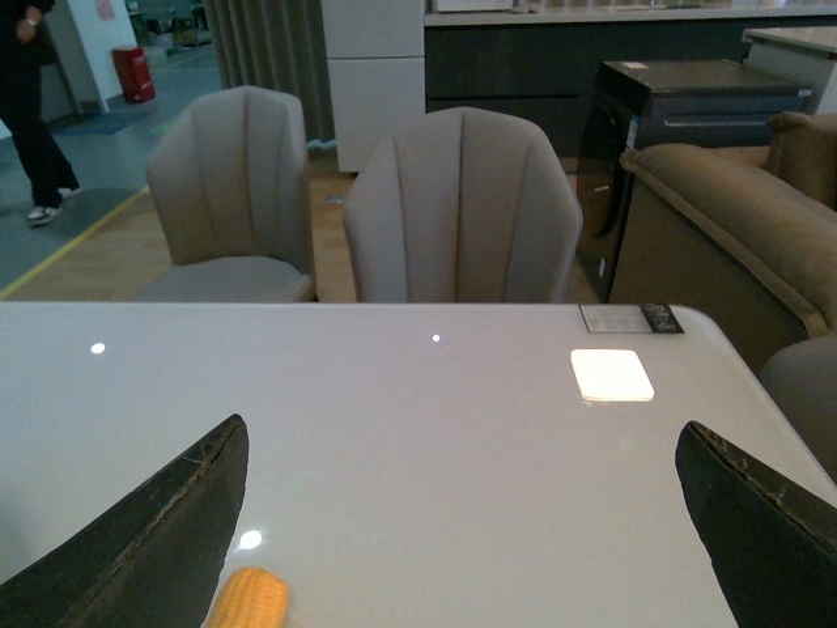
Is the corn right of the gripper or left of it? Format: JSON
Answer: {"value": "left"}
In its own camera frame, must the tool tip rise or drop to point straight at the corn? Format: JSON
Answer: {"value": "down"}
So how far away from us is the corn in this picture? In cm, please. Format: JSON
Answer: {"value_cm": 39.3}
